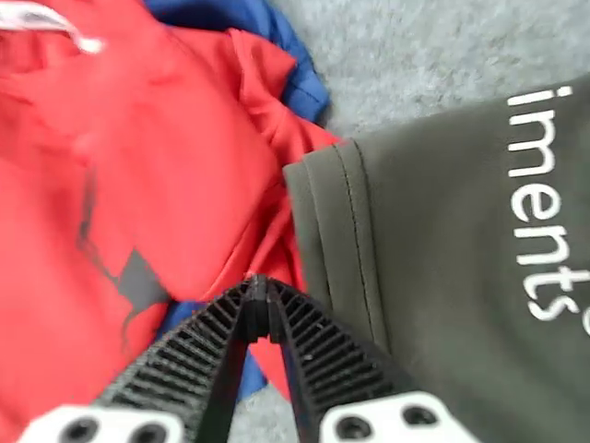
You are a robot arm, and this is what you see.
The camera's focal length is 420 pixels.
The distance from the camera to the spot at (x=516, y=401) is 5.5 in.
The camera depth at the spot at (x=516, y=118) is 5.5 in.
Measured from the camera, the farther of the spot at (x=521, y=278) and the spot at (x=181, y=370) is the spot at (x=521, y=278).
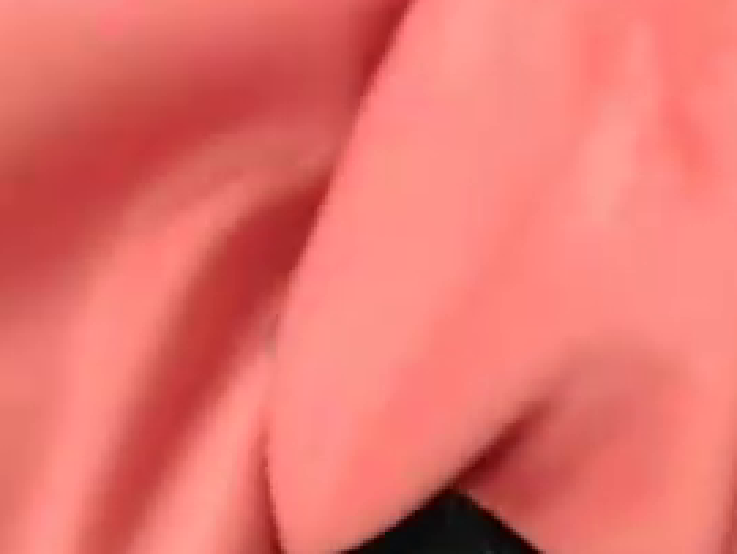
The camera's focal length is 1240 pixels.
The distance from the camera to the spot at (x=279, y=15) is 4.5 in.
The camera depth at the spot at (x=399, y=495) is 4.2 in.
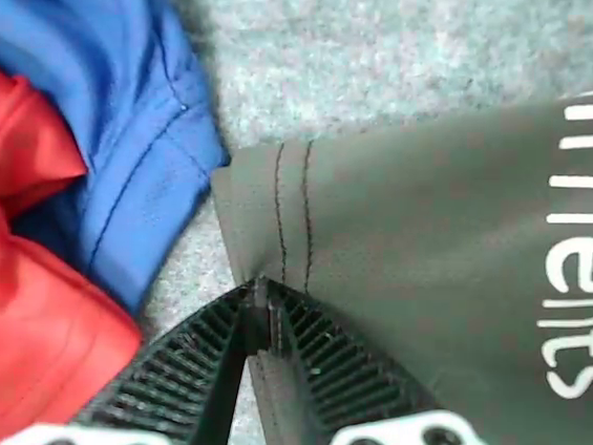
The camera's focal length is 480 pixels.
The distance from the camera to the spot at (x=334, y=419) is 3.1 in.
The camera depth at the spot at (x=365, y=383) is 3.5 in.
